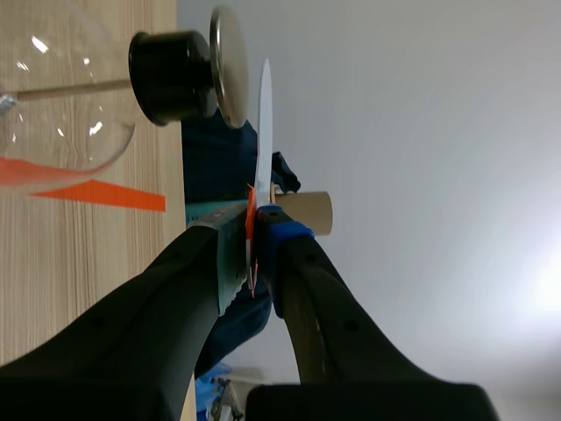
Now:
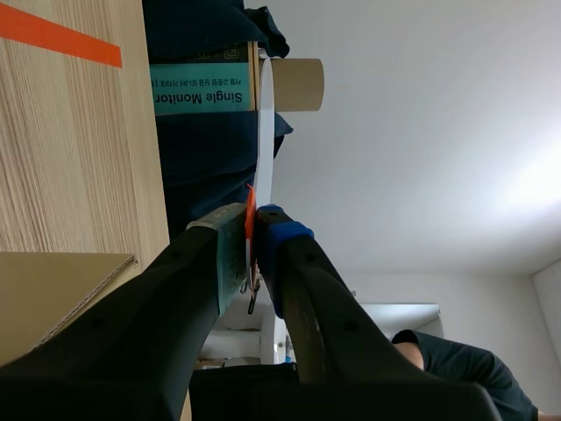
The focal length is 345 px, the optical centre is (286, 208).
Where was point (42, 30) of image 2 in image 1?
[115, 192]
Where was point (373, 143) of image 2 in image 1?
[385, 257]
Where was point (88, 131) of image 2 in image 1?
[137, 265]
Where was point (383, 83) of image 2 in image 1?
[387, 203]
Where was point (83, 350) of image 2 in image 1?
on the gripper
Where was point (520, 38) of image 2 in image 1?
[503, 159]
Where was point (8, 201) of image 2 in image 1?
hidden
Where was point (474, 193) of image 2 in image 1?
[496, 302]
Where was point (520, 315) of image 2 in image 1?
out of view
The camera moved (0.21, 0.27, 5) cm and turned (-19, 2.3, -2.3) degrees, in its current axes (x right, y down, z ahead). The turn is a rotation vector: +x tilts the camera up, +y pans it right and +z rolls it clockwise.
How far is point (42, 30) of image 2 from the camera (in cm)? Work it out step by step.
In image 1: (115, 192)
Lens distortion: small
Without the rotation = (115, 192) rotated by (19, -2.3, 2.3) degrees = (86, 61)
Disparity in x = 86 − 42 = 44 px
Pixels from centre = 86 − 286 = -200 px
Depth = (focal length × move right − pixels from centre × move ahead) ÷ disparity = (345 × 0.21 − (-200) × 5) ÷ 44 = (72.45 − (-1000)) ÷ 44 = 1072.45 ÷ 44 = 24.4 cm
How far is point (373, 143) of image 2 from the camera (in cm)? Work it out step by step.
In image 1: (385, 257)
Lens distortion: small
Without the rotation = (385, 257) rotated by (19, -2.3, 2.3) degrees = (371, 145)
Disparity in x = 371 − 373 = -2 px, too small to triangulate
Estimated depth ≈ 129.9 cm
